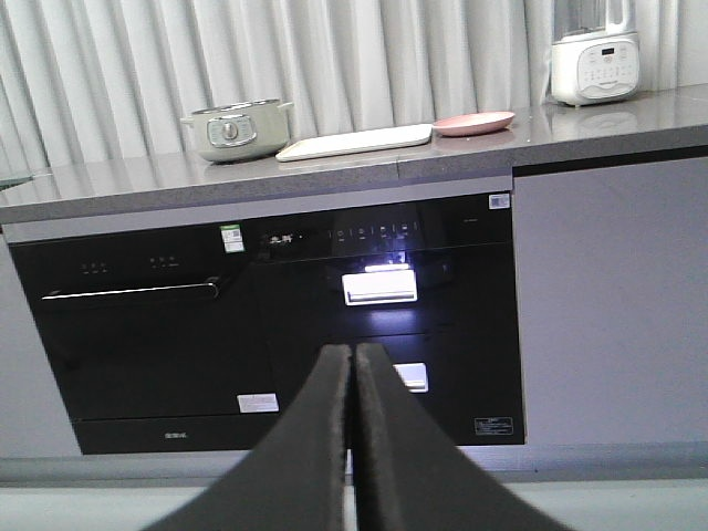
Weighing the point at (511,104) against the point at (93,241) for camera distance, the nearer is the point at (93,241).
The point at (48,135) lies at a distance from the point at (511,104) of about 5 feet.
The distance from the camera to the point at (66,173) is 6 feet.
